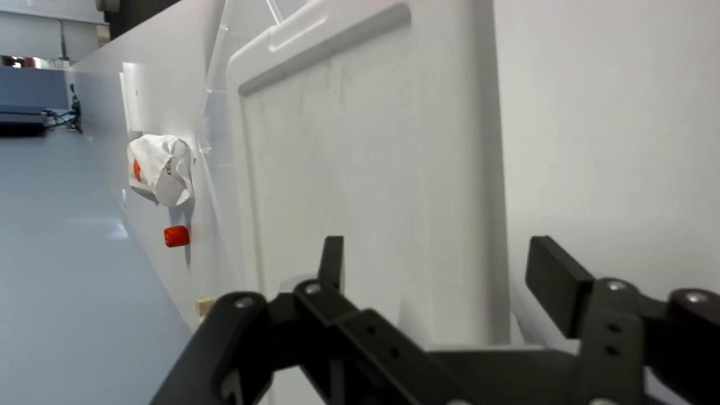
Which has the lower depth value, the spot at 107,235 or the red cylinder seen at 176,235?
The red cylinder seen at 176,235.

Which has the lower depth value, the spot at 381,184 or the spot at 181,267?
The spot at 381,184.

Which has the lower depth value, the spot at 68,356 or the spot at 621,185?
The spot at 621,185.

